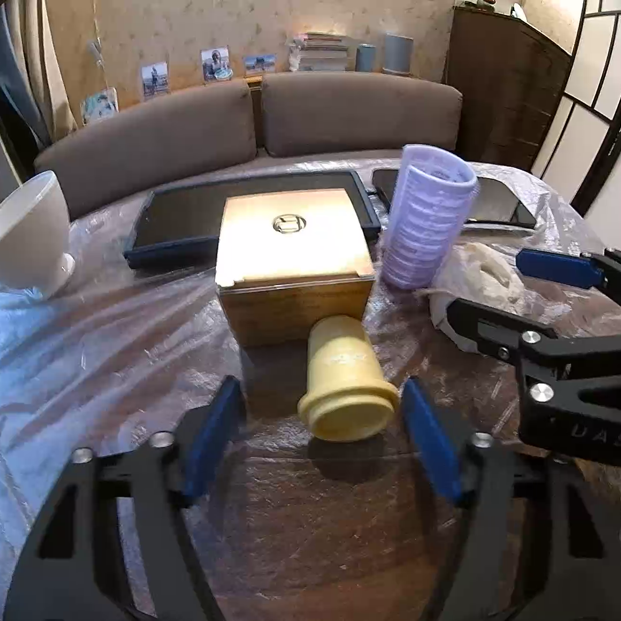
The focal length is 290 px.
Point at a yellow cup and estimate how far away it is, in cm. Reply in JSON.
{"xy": [345, 382], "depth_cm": 9.1}
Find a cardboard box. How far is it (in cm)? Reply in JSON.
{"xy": [292, 257], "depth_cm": 10.4}
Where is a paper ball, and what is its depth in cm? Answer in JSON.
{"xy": [481, 281], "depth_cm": 13.1}
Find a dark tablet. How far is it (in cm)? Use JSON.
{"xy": [208, 209], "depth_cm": 16.8}
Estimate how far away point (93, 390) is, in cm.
11.4
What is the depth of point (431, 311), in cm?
14.6
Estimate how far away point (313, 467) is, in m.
0.105
